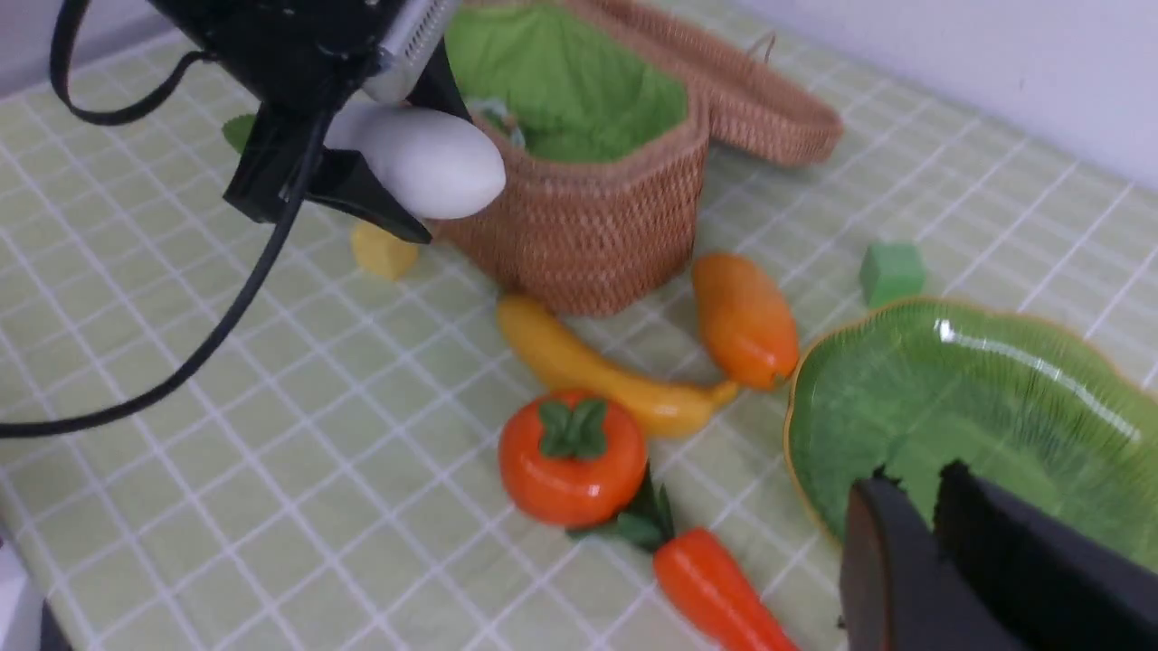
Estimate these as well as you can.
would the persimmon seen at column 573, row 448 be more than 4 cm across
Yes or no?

yes

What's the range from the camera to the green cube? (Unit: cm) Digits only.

61.6

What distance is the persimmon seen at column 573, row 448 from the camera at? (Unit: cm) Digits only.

46.0

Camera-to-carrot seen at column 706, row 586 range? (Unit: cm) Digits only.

44.1

